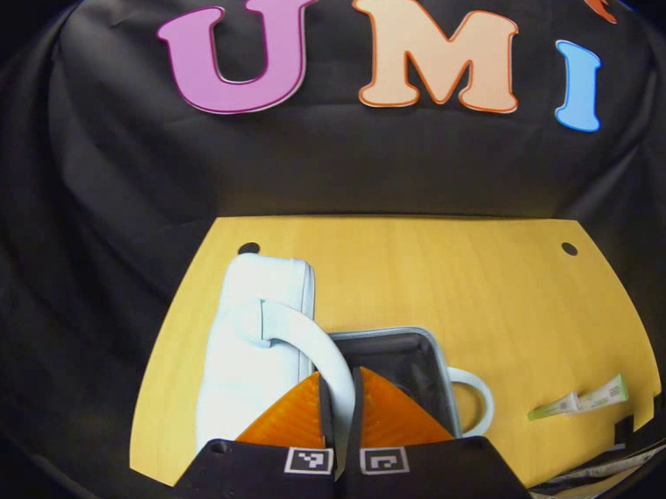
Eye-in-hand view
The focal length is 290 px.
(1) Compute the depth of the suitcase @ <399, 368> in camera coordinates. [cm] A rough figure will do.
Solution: ~38 centimeters.
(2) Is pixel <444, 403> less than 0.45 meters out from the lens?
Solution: Yep.
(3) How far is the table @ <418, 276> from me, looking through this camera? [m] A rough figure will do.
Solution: ~0.55 meters.
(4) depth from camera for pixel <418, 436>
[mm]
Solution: ~77 millimeters.
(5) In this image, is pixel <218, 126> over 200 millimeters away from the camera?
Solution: Yep.
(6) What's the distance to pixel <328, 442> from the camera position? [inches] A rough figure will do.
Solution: ~3 inches.
